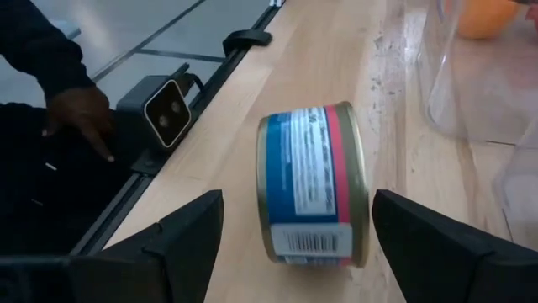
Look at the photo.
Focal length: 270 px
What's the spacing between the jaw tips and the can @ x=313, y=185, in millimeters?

8 millimeters

